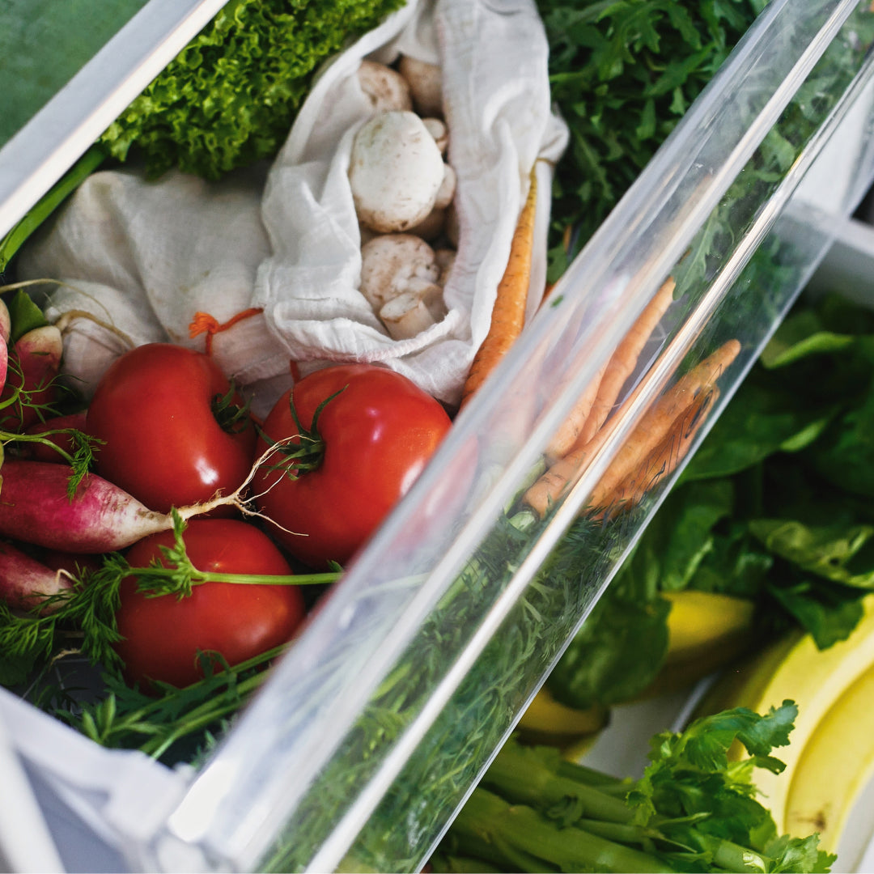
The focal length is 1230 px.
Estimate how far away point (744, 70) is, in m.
0.47
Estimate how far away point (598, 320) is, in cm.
42.6
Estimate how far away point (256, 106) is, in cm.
55.2
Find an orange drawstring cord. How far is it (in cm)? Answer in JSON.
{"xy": [215, 325], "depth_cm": 51.7}
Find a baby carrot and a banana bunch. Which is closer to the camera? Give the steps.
Baby carrot: pixel (507, 299), depth ≈ 53.5 cm
Banana bunch: pixel (683, 666), depth ≈ 66.7 cm
Depths: 53.5 < 66.7
Closer to the camera: baby carrot
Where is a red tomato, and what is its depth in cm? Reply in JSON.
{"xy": [349, 459], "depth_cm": 45.4}
